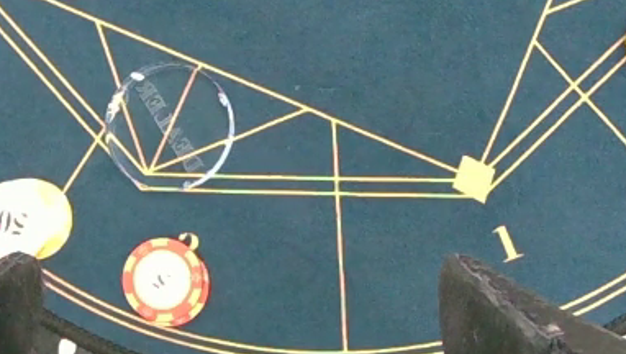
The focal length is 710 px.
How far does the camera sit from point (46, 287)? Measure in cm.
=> 35 cm.
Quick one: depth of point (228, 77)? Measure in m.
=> 0.35 m.
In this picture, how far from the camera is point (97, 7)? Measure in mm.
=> 359 mm.
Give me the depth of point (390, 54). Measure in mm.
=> 340 mm.
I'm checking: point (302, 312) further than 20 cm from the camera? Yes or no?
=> Yes.
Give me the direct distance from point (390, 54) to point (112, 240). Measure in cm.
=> 16 cm.
